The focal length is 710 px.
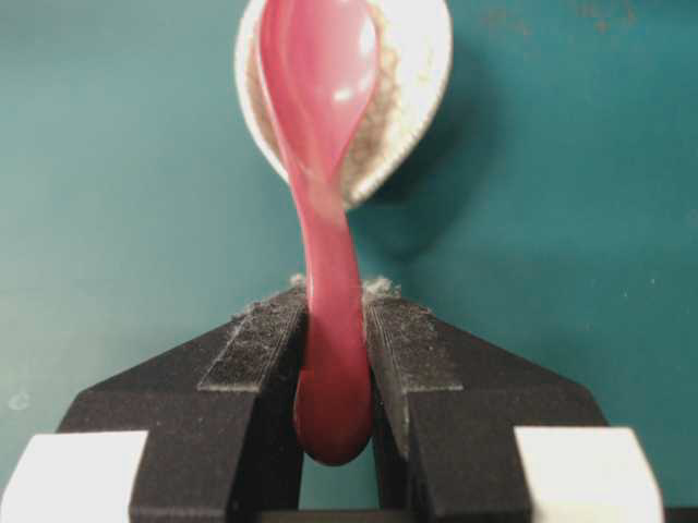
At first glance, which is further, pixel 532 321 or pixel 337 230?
pixel 532 321

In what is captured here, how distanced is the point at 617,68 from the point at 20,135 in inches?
7.86

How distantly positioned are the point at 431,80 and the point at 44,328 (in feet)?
0.435

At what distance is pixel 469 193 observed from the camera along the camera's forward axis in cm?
21.2

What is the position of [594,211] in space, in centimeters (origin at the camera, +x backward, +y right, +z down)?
(-20.5, 7.2, -1.7)

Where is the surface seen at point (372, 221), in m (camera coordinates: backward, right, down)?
(-0.211, 0.008, -0.015)

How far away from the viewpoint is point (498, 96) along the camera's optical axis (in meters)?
0.227

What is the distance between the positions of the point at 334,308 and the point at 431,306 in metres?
0.048

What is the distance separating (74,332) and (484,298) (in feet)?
0.385

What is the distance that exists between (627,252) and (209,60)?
0.152m

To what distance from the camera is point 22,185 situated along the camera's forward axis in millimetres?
231

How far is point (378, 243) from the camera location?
207 millimetres

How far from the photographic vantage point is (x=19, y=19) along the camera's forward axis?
268 mm

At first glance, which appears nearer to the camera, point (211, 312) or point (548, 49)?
point (211, 312)

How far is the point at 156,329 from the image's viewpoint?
0.663 feet

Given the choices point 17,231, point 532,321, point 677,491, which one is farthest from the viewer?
point 17,231

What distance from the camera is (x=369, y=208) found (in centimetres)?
21.3

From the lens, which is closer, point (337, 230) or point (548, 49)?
point (337, 230)

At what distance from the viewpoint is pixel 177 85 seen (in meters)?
0.244

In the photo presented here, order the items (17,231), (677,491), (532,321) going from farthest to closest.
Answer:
(17,231) > (532,321) > (677,491)

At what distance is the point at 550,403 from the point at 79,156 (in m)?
0.193

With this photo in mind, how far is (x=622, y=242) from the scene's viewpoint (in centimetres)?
19.9

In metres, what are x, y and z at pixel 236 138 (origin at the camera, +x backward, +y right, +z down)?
(-0.231, -0.035, -0.043)
